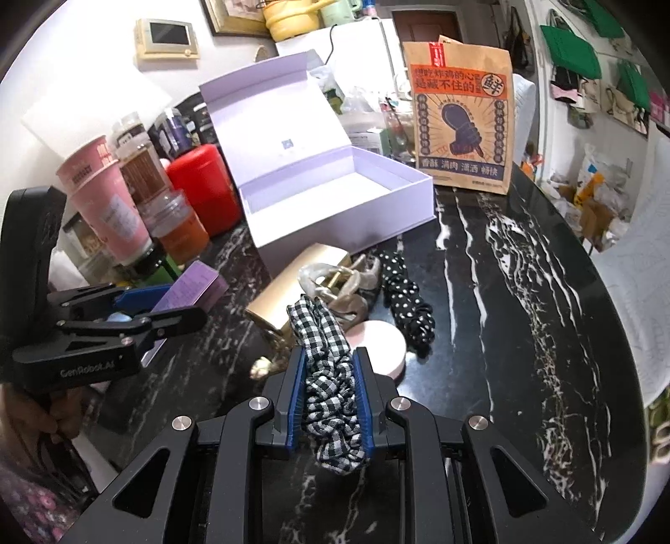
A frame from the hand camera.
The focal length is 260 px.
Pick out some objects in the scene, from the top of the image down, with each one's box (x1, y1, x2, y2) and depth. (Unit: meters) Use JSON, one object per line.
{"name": "brown paper bag", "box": [403, 36, 515, 194], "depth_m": 0.256}
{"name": "glass jar", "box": [115, 131, 172, 218], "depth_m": 0.282}
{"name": "red plastic container", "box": [166, 144, 242, 236], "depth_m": 0.343}
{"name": "glass jar", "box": [143, 190, 209, 264], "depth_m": 0.308}
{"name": "black polka dot scrunchie", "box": [379, 251, 435, 352], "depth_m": 0.190}
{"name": "pink round compact", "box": [345, 320, 407, 380], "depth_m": 0.182}

